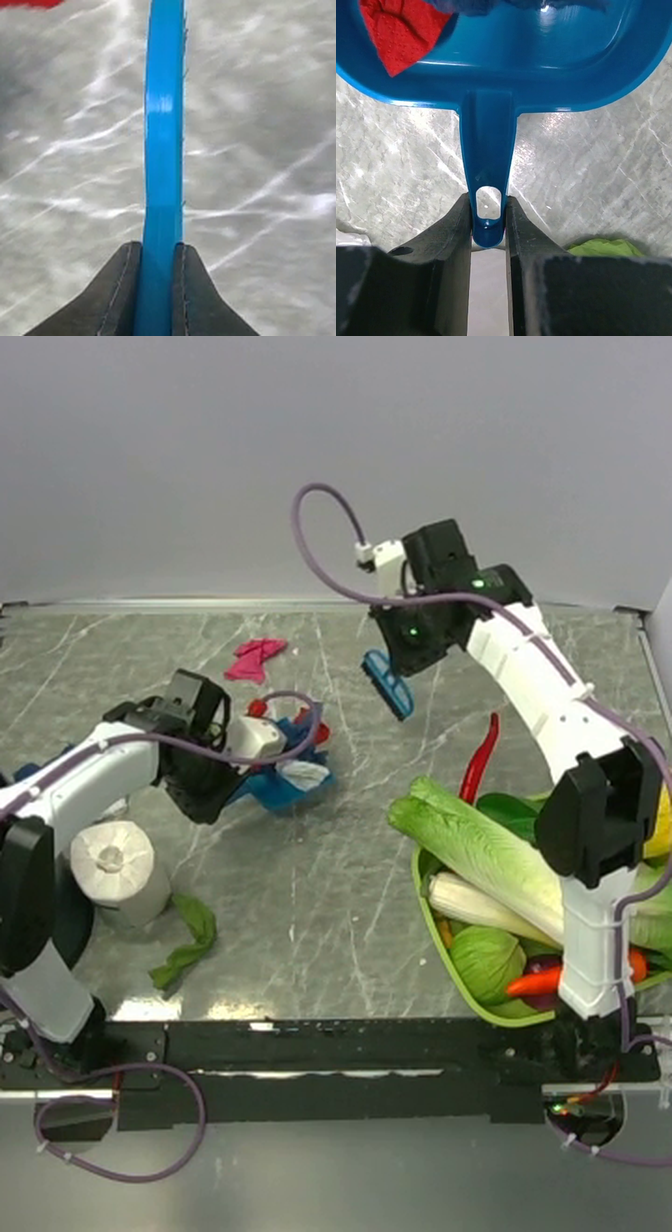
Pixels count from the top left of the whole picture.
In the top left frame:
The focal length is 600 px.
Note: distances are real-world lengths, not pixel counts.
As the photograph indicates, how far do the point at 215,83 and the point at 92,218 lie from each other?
0.102 m

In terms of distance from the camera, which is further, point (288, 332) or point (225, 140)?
point (288, 332)

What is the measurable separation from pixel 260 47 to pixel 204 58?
3.0 centimetres

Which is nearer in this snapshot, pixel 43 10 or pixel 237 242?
pixel 43 10

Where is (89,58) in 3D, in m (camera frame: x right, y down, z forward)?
(-0.042, -0.058, 0.321)

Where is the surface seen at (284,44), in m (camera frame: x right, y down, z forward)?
(0.062, -0.065, 0.318)

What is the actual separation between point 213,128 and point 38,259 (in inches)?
4.93

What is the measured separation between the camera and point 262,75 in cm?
32.1

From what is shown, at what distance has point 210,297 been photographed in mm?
106

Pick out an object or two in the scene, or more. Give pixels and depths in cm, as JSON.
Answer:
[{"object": "blue brush", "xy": [163, 156], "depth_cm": 14.1}]

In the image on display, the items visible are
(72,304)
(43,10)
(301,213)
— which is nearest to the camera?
(72,304)

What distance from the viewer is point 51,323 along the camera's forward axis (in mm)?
94

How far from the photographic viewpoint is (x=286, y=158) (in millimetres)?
331

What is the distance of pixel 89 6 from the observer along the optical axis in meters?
0.315

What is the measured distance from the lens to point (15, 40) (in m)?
0.319

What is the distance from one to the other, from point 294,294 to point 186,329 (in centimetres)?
27.1

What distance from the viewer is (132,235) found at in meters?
0.342

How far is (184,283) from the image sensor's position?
11.3 centimetres
